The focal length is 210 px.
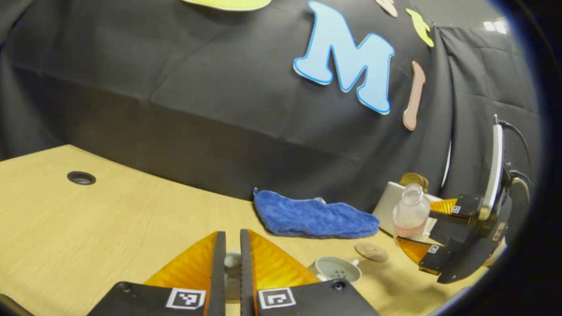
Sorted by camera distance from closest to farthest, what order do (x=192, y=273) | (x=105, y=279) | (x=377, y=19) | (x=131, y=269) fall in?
(x=192, y=273), (x=105, y=279), (x=131, y=269), (x=377, y=19)

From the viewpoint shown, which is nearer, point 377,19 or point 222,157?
point 222,157

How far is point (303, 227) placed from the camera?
396mm

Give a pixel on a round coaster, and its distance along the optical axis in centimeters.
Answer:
(371, 253), 38.9 centimeters

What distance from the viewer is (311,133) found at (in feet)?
1.82

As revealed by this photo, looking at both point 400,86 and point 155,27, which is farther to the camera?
point 400,86

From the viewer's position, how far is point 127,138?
1.231 feet

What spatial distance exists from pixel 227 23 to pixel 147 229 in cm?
52.4

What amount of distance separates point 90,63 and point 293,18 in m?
0.55

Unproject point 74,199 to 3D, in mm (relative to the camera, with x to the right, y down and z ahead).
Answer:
(-295, 81, 188)

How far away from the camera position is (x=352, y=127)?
0.61 m

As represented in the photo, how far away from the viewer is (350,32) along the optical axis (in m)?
0.55

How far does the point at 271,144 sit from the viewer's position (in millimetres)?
514

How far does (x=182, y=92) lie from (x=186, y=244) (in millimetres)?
352

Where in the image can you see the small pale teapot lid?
(232, 260)

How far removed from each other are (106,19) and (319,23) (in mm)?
595

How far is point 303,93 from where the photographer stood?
0.52 m

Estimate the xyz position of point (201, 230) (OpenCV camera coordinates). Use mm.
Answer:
(-120, 134, 296)

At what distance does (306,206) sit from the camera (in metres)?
0.54
